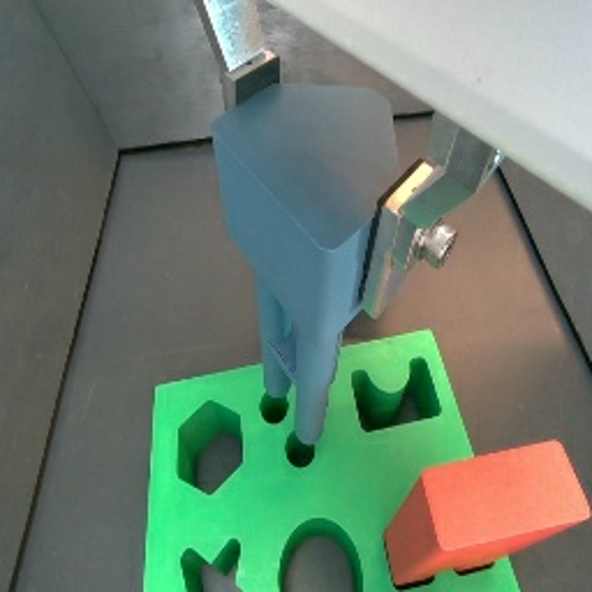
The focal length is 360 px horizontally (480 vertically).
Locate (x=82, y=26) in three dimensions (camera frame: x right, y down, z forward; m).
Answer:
(-0.274, -0.270, 0.474)

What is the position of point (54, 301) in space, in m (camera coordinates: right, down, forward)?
(-0.237, 0.002, 0.363)

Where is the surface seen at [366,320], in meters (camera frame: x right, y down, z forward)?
(0.078, 0.016, 0.365)

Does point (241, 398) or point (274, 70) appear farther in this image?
point (241, 398)

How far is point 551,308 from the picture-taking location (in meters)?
0.36

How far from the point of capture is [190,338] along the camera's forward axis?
0.37m

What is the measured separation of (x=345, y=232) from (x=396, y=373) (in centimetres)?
18.1

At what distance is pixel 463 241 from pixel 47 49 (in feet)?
1.79

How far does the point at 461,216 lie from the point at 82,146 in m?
0.47

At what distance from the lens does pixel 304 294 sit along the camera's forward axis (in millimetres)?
144

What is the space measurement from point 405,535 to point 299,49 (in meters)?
0.46

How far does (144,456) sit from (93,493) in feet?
0.15

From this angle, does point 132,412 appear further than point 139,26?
No

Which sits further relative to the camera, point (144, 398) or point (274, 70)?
point (144, 398)

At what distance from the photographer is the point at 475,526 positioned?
142mm

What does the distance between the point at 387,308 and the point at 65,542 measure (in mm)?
322

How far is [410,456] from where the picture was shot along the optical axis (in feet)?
0.83

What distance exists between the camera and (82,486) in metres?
0.31

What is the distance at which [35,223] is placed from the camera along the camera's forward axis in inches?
14.80

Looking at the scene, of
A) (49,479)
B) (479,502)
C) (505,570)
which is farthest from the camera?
(49,479)

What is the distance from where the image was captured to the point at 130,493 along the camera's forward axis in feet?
0.99

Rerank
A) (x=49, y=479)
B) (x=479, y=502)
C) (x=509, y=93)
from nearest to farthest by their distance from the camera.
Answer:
(x=509, y=93), (x=479, y=502), (x=49, y=479)

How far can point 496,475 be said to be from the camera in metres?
0.15
